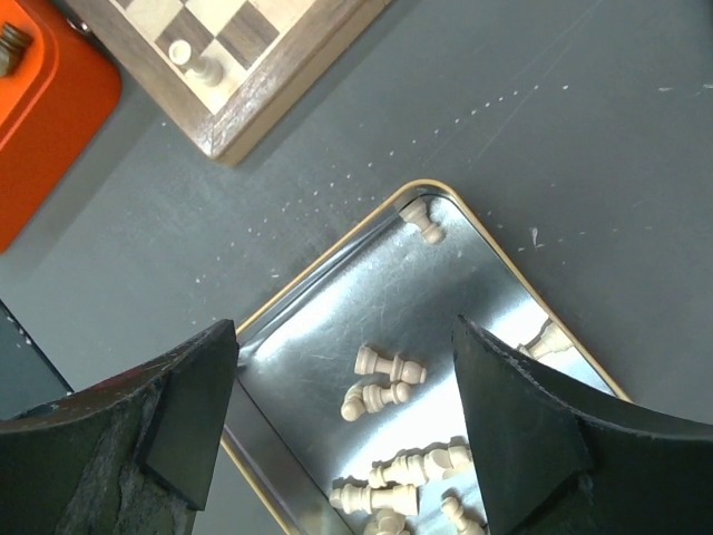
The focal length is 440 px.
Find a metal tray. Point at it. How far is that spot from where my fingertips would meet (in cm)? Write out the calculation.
Where the fingertips would meet: at (345, 330), depth ≈ 14.9 cm
Metal tray: at (390, 290), depth ≈ 26.8 cm
Ahead = object depth - fingertip depth = 26.8 - 14.9 = 11.9 cm
Right of the fingertips ≈ 2.5 cm
Down from the fingertips ≈ -0.8 cm
Distance = sqrt(ahead^2 + right^2 + down^2) = sqrt(11.9^2 + 2.5^2 + (-0.8)^2) = 12.2 cm
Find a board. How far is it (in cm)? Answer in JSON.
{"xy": [273, 47], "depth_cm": 25.5}
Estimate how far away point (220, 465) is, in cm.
30.0
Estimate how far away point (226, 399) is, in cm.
13.6
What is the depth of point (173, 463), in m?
0.095
